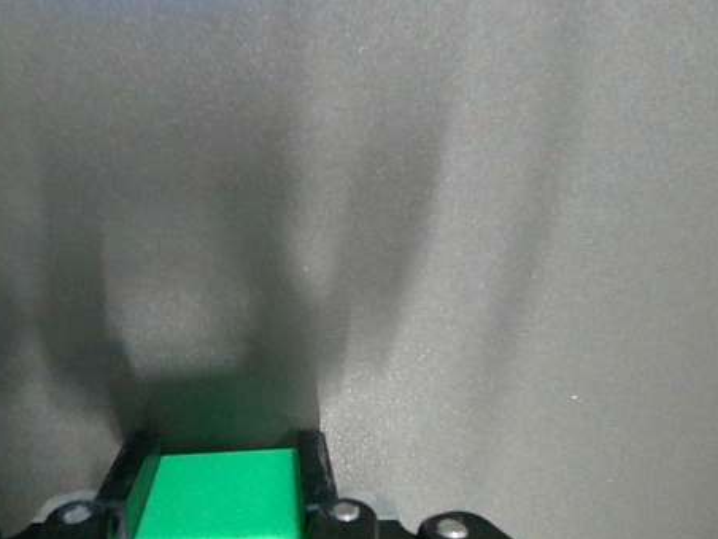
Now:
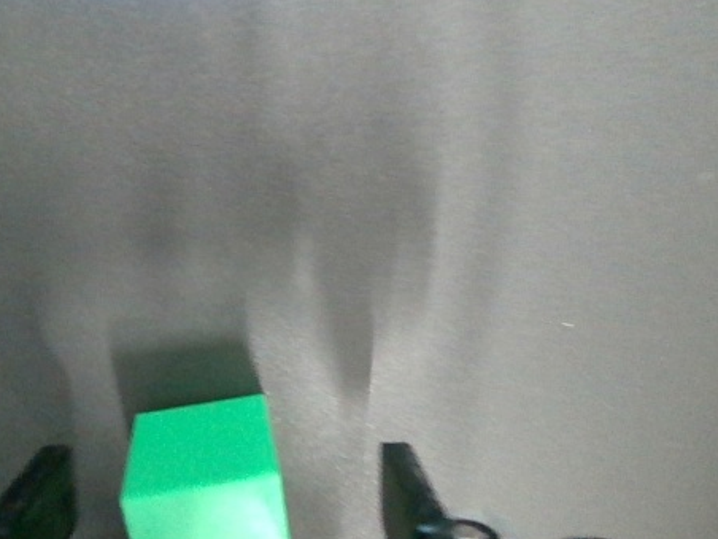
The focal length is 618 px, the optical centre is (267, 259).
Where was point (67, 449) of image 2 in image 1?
on the gripper
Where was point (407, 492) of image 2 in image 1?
on the gripper
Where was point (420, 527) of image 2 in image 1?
on the gripper
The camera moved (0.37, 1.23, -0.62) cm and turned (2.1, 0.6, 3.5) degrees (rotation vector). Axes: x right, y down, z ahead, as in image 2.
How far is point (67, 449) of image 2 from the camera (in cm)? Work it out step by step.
In image 1: it moves with the camera, so can't triangulate
Estimated depth ~ 15.0 cm
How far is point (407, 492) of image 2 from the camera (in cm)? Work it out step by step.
In image 1: it moves with the camera, so can't triangulate
Estimated depth ~ 12.6 cm
